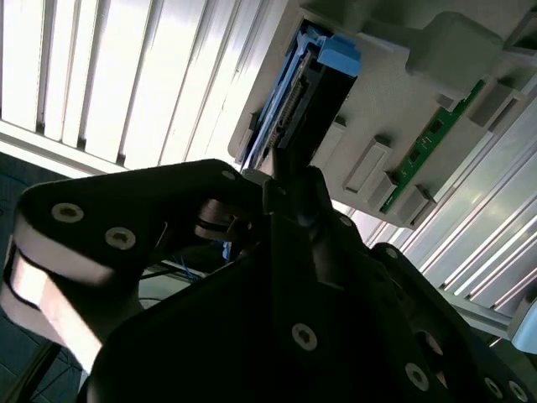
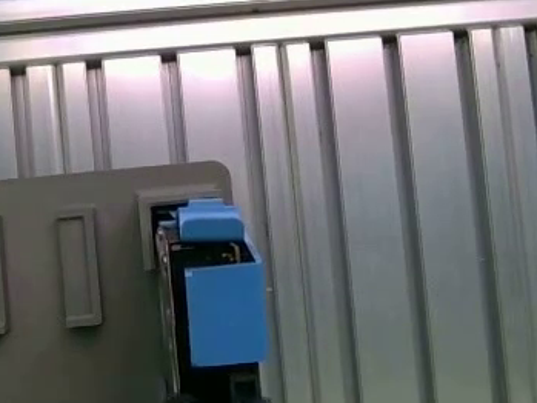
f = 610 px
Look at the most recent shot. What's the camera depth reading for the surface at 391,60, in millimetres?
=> 338 millimetres
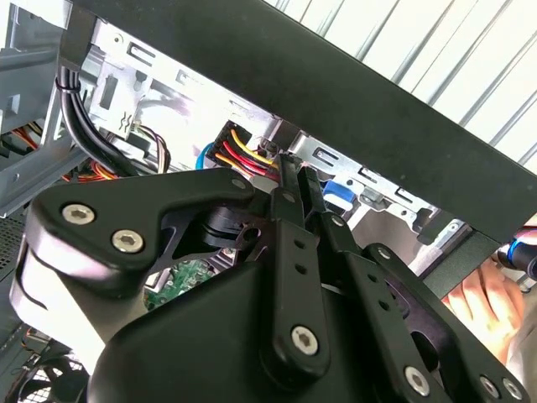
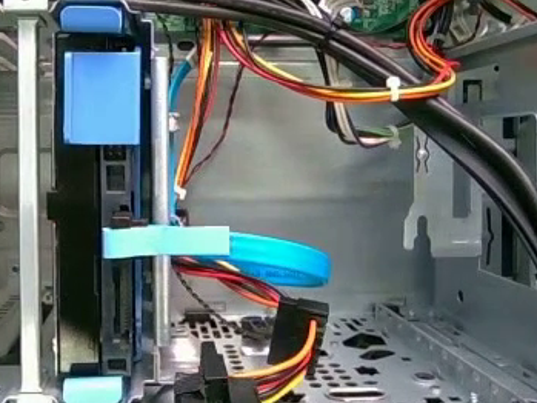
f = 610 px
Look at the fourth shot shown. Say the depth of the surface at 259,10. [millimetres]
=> 248 millimetres
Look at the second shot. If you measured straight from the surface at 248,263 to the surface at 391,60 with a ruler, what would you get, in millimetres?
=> 210 millimetres
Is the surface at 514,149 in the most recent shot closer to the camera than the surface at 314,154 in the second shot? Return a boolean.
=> true
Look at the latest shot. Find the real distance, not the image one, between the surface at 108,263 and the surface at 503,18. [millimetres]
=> 242 millimetres
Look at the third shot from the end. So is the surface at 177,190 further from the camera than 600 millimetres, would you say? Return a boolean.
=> false
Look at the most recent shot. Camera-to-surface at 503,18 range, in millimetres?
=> 316 millimetres
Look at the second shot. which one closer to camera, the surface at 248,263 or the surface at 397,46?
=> the surface at 248,263
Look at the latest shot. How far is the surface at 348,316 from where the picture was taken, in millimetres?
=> 343 millimetres
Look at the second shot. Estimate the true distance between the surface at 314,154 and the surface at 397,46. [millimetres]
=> 75 millimetres
